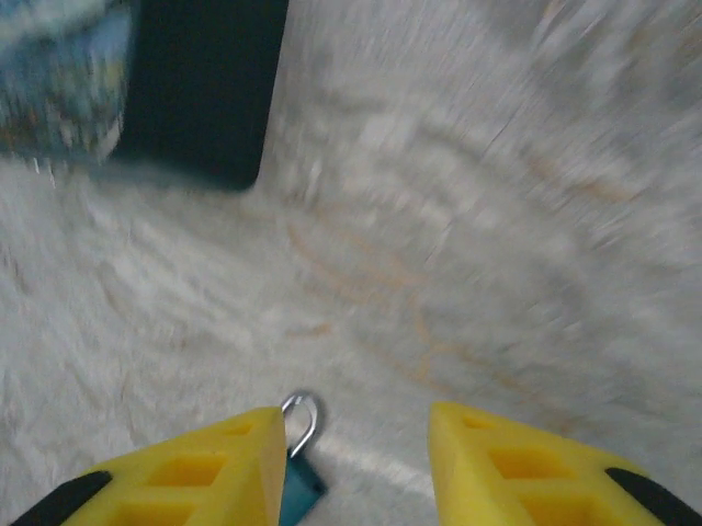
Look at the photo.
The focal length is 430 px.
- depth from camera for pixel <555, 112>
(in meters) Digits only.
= 0.146
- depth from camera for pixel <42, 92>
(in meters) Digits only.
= 0.158
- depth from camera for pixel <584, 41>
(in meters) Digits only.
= 0.143
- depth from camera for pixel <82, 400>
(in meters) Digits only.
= 0.255
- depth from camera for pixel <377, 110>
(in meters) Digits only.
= 0.179
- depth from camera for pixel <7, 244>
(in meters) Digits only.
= 0.304
